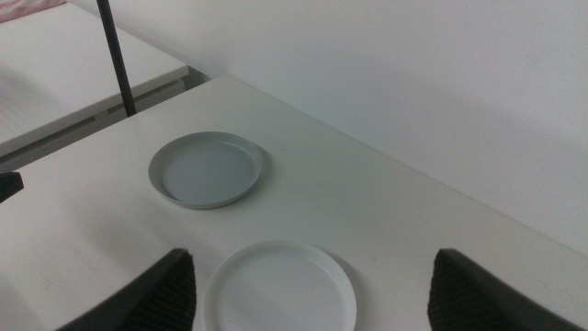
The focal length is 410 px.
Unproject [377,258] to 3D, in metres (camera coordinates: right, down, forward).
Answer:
(0.122, 0.125, 0.568)

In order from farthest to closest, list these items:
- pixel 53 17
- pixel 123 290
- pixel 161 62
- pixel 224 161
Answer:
pixel 53 17 → pixel 161 62 → pixel 224 161 → pixel 123 290

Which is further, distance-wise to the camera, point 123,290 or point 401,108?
point 401,108

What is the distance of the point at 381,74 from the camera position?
0.664 m

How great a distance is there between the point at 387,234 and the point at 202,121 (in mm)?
413

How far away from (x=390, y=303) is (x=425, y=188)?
0.228 metres

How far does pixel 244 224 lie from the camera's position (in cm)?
61.2

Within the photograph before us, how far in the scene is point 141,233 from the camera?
23.50 inches

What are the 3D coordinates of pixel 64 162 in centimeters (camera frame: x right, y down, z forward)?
(-38.0, -0.9, 71.1)

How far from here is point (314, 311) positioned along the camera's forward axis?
50.3cm

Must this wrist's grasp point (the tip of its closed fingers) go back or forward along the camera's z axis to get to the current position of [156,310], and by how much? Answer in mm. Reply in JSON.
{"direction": "back", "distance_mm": 31}

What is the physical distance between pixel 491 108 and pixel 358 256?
0.273 m

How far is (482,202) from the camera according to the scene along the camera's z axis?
0.656m

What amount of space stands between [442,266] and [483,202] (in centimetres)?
60.8

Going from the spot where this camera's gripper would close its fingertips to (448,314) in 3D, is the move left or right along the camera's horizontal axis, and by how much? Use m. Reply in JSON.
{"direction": "right", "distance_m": 0.034}

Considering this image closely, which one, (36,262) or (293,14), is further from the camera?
(293,14)

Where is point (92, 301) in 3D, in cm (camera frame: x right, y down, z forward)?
(-24.1, 16.5, 51.4)

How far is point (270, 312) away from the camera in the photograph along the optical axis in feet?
1.646

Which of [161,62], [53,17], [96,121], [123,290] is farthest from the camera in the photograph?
[53,17]

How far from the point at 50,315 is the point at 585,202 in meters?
0.695

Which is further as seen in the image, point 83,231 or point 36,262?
point 83,231

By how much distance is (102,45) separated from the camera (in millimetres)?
1046

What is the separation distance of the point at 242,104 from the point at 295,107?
11.0cm

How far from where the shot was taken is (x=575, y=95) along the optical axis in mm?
494

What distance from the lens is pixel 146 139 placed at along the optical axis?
0.761 m

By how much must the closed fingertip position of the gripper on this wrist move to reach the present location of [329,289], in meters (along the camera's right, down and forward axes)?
(0.045, 0.121, 0.406)

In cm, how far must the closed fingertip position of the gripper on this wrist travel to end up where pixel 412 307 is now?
44.4
